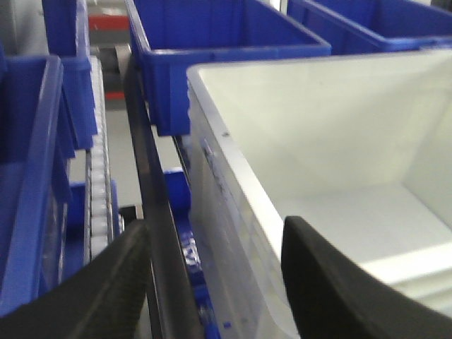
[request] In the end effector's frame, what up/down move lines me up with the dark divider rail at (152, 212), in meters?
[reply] Shift 0.179 meters down.
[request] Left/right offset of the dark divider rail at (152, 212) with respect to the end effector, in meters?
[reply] Estimate: 0.083 meters left.
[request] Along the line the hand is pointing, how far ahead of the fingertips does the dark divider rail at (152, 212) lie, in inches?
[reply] 12.4 inches from the fingertips.
